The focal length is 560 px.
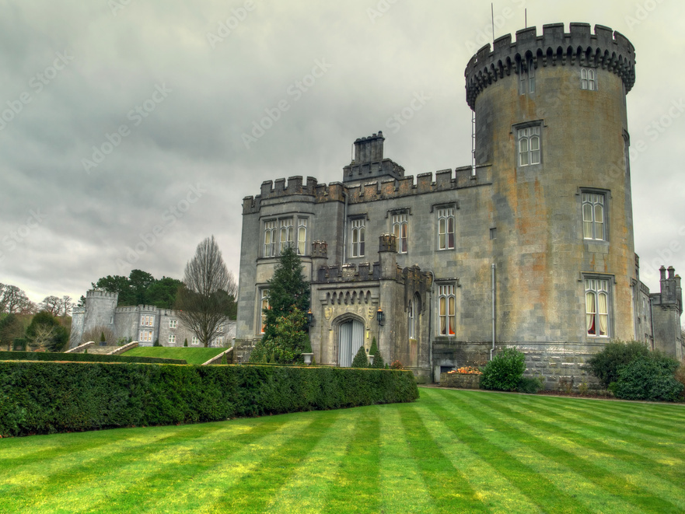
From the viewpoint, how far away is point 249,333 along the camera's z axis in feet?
107

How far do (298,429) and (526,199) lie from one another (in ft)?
67.2

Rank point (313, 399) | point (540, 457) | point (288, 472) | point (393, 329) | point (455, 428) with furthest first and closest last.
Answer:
point (393, 329) → point (313, 399) → point (455, 428) → point (540, 457) → point (288, 472)

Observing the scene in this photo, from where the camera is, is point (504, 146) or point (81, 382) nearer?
point (81, 382)

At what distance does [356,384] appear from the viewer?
1621 cm

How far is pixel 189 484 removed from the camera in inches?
248

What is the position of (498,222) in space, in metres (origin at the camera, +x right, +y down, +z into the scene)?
(7.86, -1.76, 28.29)

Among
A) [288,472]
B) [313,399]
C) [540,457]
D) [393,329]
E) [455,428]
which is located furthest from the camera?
[393,329]

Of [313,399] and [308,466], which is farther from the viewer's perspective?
[313,399]

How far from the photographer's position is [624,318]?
2661 cm

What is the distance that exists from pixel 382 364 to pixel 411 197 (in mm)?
11000

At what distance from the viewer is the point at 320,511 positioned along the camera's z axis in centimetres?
565

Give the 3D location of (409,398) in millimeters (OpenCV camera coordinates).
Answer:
(2121, 4503, 17812)

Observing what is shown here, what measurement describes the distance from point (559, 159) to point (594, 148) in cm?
179

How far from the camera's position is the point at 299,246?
1272 inches

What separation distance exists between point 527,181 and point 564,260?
14.1ft

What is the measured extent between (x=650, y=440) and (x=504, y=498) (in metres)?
5.76

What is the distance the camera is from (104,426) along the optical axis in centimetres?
1039

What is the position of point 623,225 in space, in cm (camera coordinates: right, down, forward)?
(1374, -155, 2757)

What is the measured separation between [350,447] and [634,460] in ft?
14.1

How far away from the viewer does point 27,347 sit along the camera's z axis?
47.7 metres

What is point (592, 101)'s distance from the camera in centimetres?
2788

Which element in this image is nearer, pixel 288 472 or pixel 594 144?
pixel 288 472
